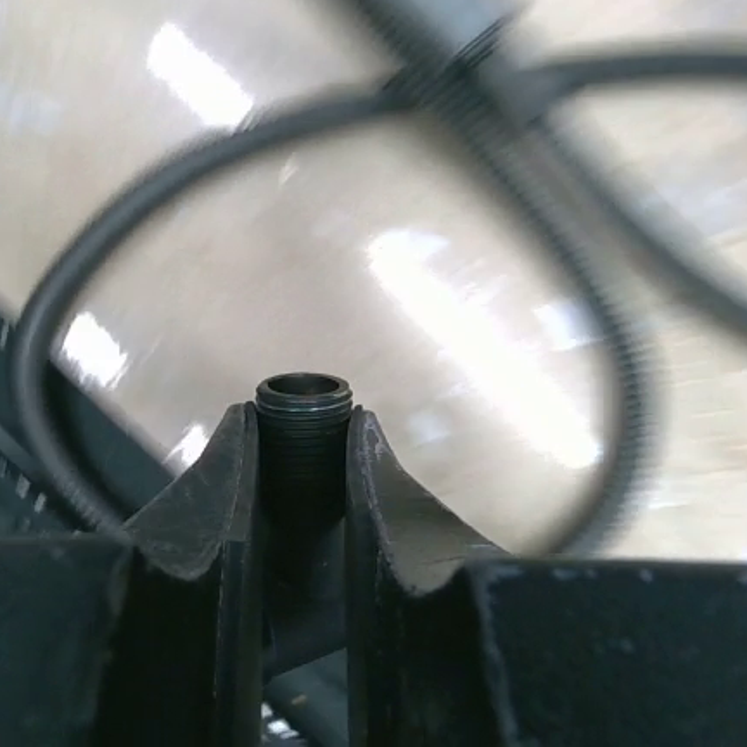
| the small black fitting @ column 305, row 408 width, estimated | 1.4 centimeters |
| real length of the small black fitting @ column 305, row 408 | 3.2 centimeters |
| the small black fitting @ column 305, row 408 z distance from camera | 12.5 centimeters |
